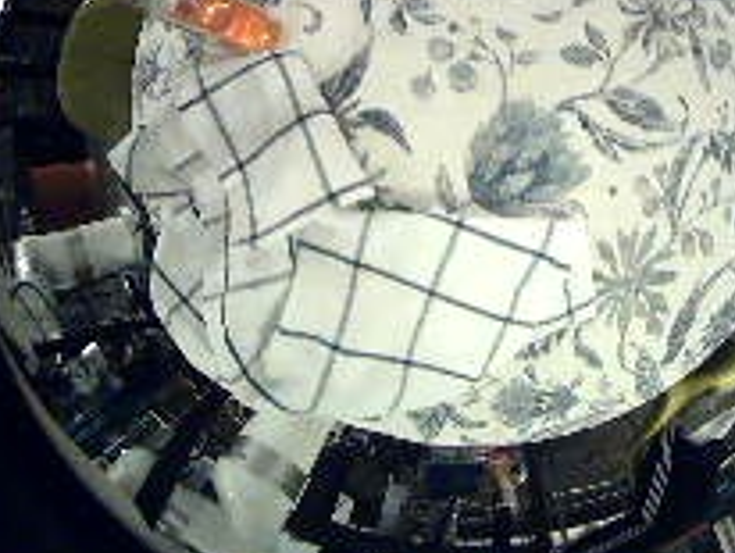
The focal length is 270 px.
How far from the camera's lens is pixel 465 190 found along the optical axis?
168 millimetres

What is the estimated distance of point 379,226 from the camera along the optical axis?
17.8 centimetres

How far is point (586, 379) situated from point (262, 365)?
271mm

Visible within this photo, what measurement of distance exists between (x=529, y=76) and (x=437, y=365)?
0.712 ft

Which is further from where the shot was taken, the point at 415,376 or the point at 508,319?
the point at 415,376

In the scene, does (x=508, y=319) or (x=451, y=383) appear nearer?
(x=508, y=319)

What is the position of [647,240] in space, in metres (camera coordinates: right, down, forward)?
(0.207, -0.005, 0.136)

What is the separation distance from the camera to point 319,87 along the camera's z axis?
17.1cm

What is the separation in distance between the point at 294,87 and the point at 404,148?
0.088 m

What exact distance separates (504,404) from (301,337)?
0.205 meters

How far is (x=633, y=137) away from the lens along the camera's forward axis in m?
0.106

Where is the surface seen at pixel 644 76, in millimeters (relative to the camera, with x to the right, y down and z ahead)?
(187, -120, 81)

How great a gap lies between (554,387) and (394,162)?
0.831 feet

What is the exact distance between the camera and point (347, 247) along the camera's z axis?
0.608 feet

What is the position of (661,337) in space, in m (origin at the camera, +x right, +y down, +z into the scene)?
(0.259, 0.094, 0.168)

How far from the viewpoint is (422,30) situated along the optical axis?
0.127 m

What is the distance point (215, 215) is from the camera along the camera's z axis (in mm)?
198

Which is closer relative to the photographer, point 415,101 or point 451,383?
point 415,101

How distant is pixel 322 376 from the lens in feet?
0.600

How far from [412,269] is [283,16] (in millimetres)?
228

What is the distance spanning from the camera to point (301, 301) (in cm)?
17.8
